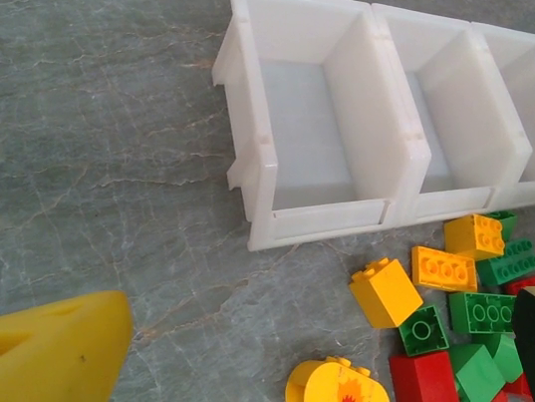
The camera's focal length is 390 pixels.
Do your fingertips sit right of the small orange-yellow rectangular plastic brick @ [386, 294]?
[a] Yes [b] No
b
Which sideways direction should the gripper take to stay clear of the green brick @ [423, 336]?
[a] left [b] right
a
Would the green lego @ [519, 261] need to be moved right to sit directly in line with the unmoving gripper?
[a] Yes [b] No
b
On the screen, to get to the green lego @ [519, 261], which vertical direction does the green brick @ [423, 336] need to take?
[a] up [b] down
a
